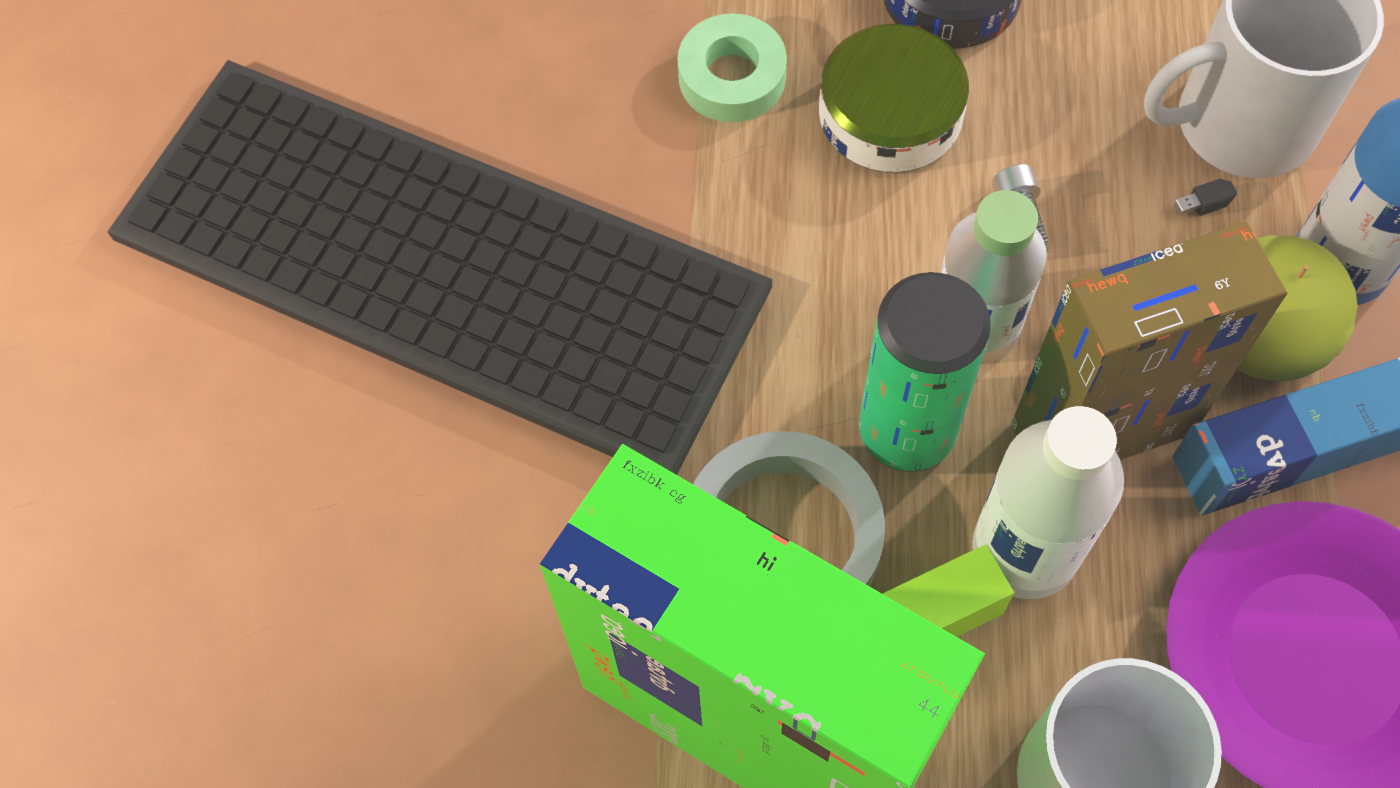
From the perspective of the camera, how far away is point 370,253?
3.006 ft

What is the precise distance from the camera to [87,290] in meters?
0.930

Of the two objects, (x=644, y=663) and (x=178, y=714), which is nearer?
(x=644, y=663)

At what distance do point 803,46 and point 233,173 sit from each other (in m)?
0.345

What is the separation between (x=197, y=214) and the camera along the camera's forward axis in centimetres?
92.9

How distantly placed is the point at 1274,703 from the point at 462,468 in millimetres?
436

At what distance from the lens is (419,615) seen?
84.8cm

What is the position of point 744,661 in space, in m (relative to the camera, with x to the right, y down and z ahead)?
(0.017, 0.103, 0.625)

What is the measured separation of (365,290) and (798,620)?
1.268 feet

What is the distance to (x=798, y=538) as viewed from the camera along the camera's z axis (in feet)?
2.824

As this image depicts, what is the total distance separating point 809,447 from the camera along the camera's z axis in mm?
856

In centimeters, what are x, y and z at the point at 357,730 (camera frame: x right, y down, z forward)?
(-17.3, 17.0, 82.4)

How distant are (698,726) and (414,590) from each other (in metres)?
0.194

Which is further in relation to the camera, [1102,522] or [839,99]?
[839,99]

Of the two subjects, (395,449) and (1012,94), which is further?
(1012,94)

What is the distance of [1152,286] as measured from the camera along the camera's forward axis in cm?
73.0

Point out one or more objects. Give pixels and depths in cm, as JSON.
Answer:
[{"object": "box", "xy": [746, 640], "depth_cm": 62.9}, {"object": "bottle", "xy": [1051, 500], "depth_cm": 73.9}]

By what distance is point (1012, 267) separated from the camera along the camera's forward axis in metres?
0.814
